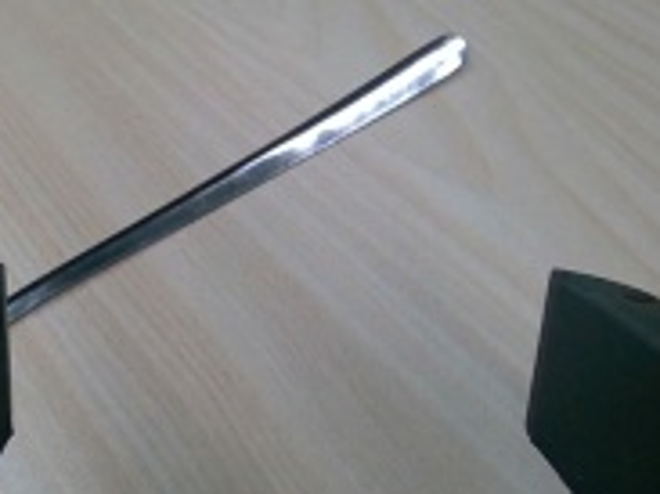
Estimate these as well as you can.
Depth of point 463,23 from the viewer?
8.5 inches.
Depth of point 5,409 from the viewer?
3.6 inches.
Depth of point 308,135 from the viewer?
7.6 inches.
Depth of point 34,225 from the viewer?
6.8 inches.
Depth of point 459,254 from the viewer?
7.1 inches.
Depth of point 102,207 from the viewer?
7.0 inches.
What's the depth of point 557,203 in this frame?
7.5 inches.
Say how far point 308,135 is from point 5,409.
4.6 inches.
